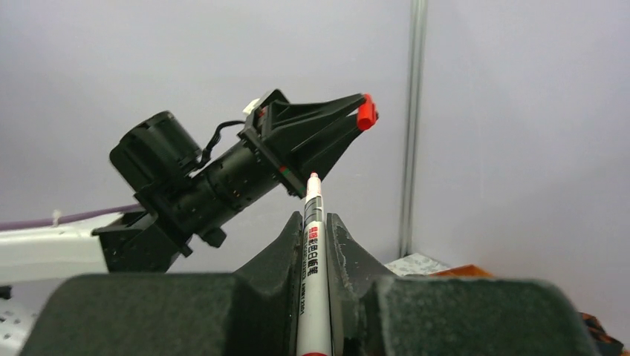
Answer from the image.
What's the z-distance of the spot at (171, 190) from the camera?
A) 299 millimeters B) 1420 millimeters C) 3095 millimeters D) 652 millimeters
A
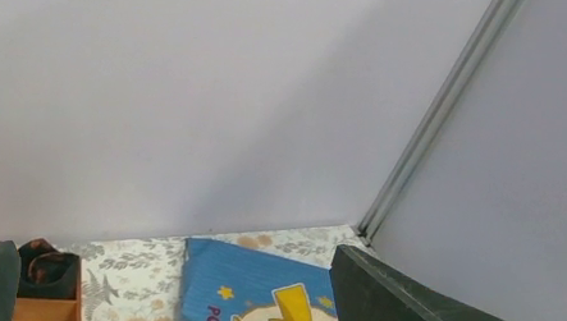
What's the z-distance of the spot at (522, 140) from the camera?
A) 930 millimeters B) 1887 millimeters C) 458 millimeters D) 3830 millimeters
A
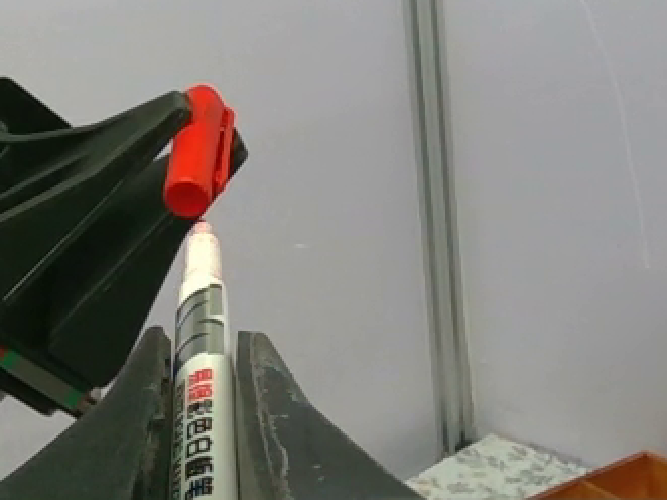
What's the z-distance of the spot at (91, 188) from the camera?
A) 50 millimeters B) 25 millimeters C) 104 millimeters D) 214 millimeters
D
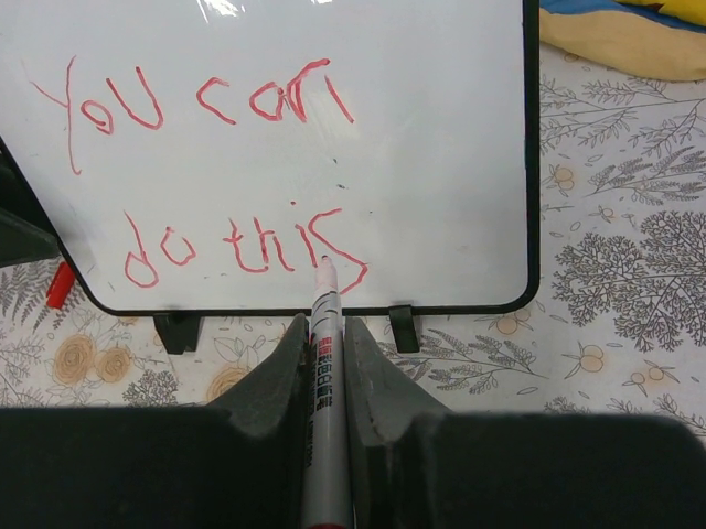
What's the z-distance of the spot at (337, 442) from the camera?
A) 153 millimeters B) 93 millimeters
B
